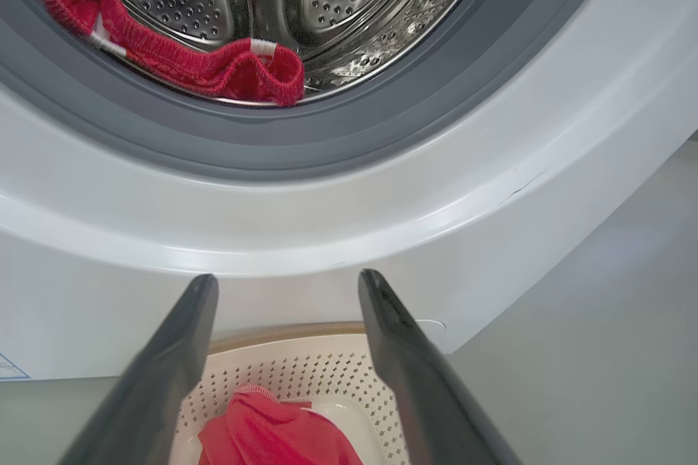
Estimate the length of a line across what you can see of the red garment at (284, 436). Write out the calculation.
Actual span: about 12.2 cm
Edges: (198, 436), (344, 436)
Span in pixels = 344 - 198 = 146 px
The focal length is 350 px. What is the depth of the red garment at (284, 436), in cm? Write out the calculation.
Distance = focal length * actual span / span in pixels = 350 * 12.2 / 146 = 29.2 cm
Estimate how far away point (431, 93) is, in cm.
18.8
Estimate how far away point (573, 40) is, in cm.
17.1
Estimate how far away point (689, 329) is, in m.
0.546
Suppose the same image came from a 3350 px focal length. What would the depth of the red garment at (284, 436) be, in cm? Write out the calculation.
Distance = focal length * actual span / span in pixels = 3350 * 12.2 / 146 = 279.9 cm
